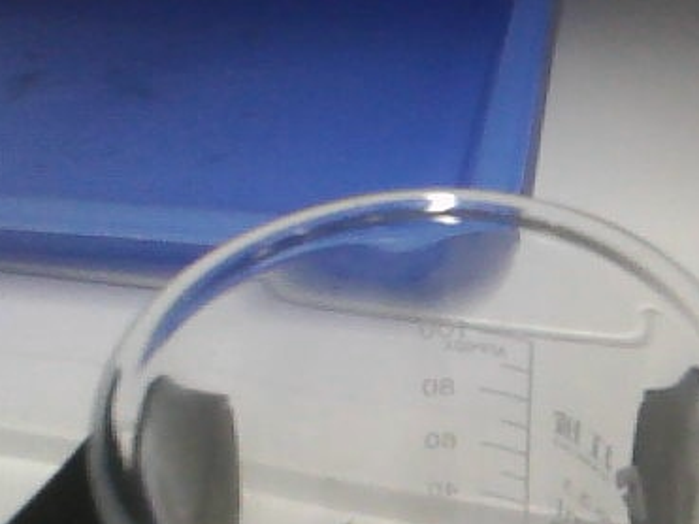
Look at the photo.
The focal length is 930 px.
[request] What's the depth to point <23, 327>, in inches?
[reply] 10.6
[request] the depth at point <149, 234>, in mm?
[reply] 260
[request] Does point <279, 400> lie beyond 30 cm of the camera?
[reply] no
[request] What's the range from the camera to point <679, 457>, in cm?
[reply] 10.3
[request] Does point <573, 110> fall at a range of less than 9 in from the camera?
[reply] no
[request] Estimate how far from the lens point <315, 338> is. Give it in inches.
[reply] 5.4
